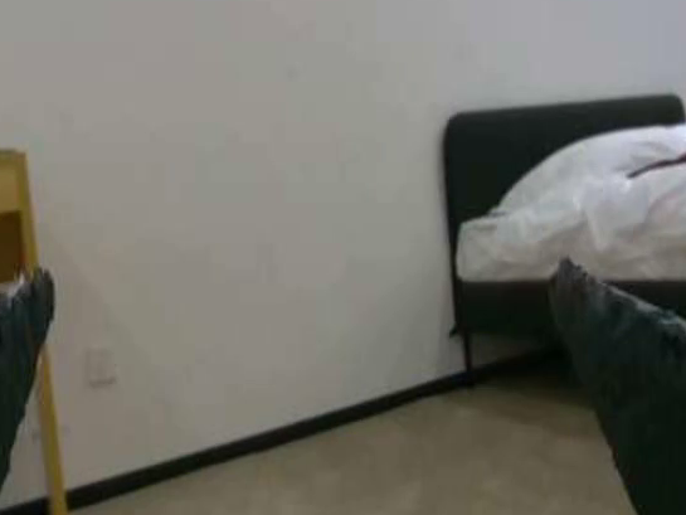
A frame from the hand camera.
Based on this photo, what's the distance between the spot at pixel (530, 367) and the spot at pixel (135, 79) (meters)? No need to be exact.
1.8 m
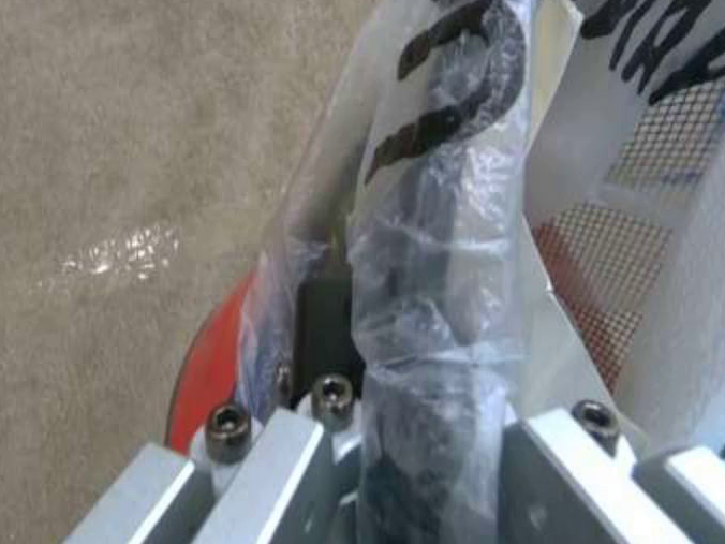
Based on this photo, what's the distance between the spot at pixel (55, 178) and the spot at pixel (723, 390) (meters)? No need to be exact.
0.5 m
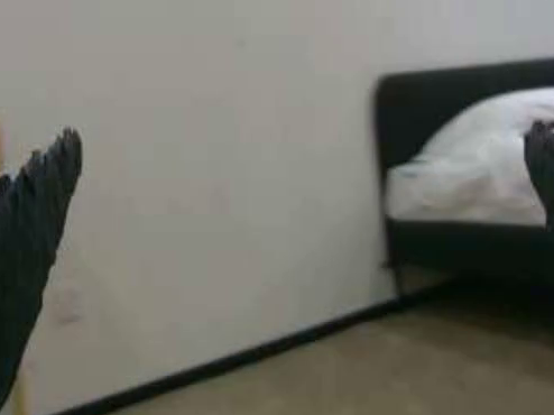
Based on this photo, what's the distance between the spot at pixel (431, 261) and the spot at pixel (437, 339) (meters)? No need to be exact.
0.3 m
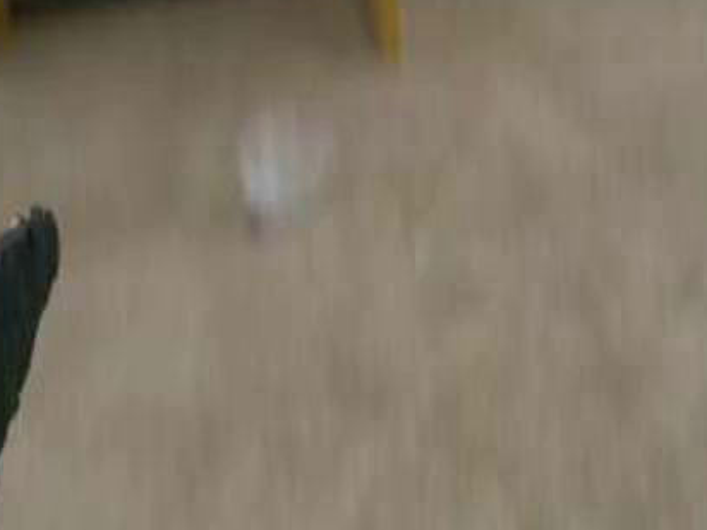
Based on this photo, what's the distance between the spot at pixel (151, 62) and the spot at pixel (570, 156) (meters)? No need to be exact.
0.7 m
